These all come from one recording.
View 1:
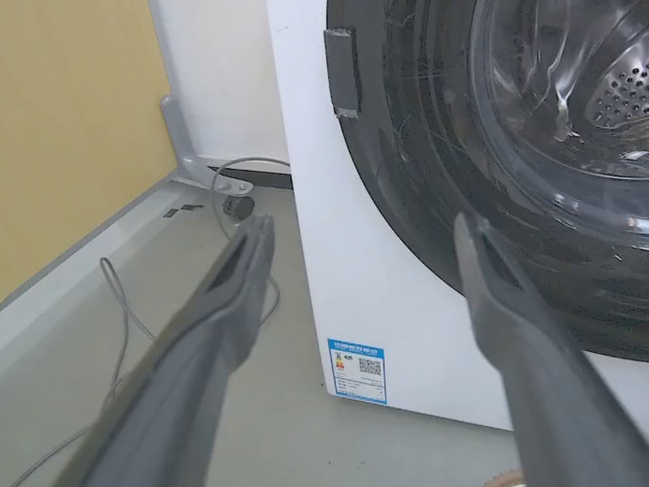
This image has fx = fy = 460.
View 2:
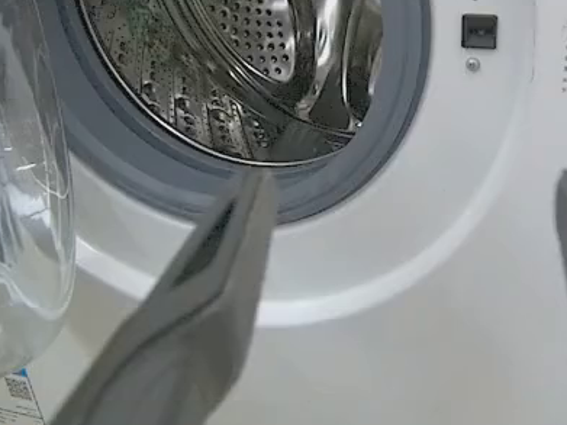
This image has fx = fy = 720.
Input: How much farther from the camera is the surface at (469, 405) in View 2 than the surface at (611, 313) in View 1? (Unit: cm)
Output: 20.0
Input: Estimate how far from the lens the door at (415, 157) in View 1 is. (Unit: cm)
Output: 33.7
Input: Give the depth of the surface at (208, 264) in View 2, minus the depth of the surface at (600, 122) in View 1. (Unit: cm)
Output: -24.6
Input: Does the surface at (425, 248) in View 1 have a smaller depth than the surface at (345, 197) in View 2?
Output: Yes.
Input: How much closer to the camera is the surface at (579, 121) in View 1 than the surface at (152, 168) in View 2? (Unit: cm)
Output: 25.3
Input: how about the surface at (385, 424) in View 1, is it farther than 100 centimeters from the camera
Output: No.
